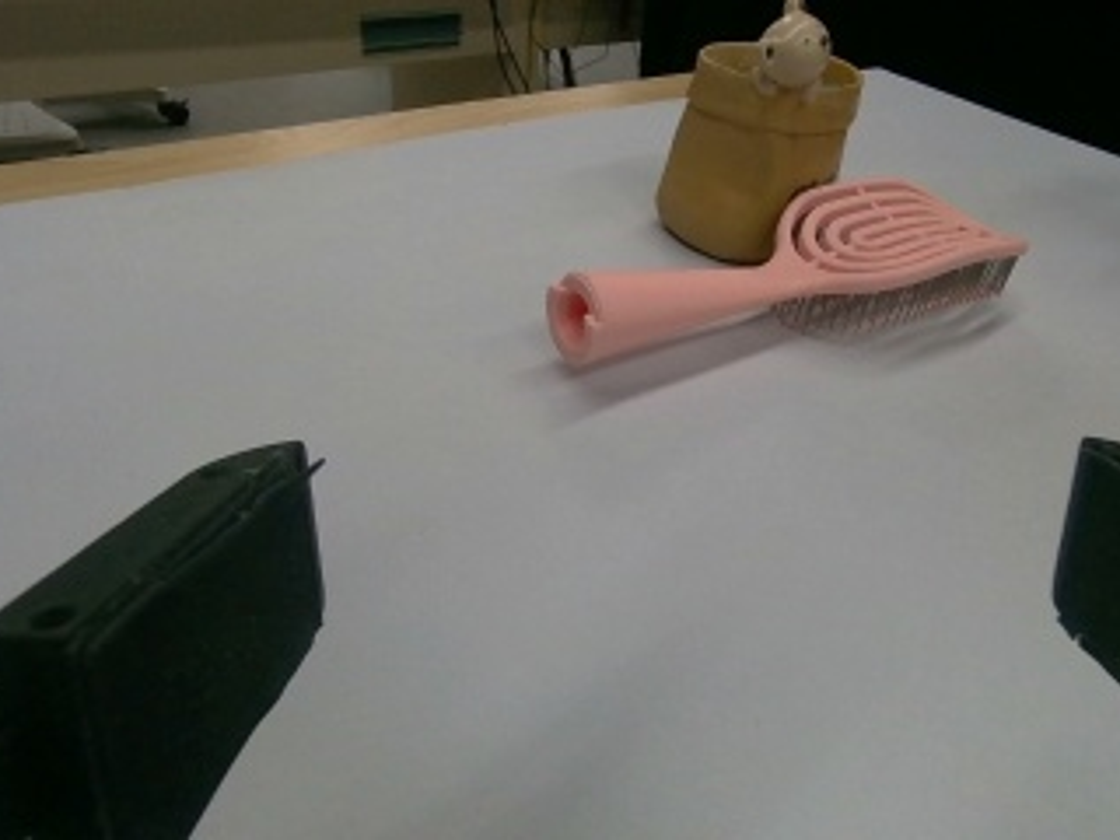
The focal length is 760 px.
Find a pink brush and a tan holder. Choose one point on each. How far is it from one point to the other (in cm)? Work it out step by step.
Pink brush: at (887, 257), depth ~ 29.7 cm
Tan holder: at (757, 141), depth ~ 31.1 cm
Gap across the image ~ 7.0 cm
Depth gap = 31.1 - 29.7 = 1.4 cm
Distance = sqrt(gap across the image**2 + depth gap**2) = sqrt(7.0**2 + 1.4**2) = 7.1 cm
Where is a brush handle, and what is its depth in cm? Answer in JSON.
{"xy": [617, 309], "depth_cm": 24.3}
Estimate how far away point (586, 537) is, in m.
0.21
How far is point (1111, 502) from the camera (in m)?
0.08
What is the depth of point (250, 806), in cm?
14.5
